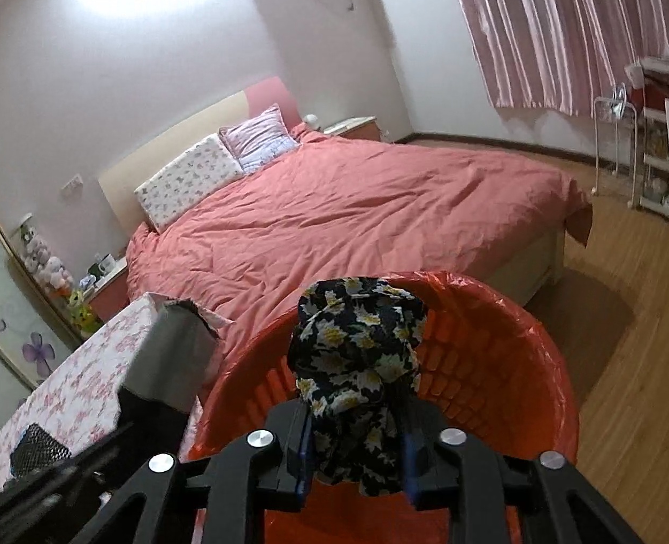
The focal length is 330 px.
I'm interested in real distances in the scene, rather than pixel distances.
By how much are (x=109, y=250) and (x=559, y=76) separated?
3150mm

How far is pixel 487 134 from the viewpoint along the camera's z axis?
2265mm

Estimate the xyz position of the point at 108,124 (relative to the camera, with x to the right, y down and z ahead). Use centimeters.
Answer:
(-154.1, -101.9, 168.1)

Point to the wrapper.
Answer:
(172, 357)

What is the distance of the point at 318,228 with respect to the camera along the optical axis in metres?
1.021

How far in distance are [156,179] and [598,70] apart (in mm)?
2735

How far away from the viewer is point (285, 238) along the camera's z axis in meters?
1.055

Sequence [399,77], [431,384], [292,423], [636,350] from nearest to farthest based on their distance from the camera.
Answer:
[292,423] → [431,384] → [636,350] → [399,77]

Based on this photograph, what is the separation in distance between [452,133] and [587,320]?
218.0 centimetres

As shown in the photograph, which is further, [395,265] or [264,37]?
[264,37]

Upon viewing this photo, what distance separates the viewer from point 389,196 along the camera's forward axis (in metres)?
1.015

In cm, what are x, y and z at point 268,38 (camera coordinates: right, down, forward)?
(-52.7, -177.2, 201.3)

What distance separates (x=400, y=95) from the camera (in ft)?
8.916

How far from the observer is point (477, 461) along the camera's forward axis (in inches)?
2.31

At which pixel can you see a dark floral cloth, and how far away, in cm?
(356, 336), 8.8 cm

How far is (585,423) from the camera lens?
0.622 meters

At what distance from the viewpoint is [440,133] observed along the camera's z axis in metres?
2.663

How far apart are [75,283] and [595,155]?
11.857 ft

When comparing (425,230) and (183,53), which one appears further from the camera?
(183,53)
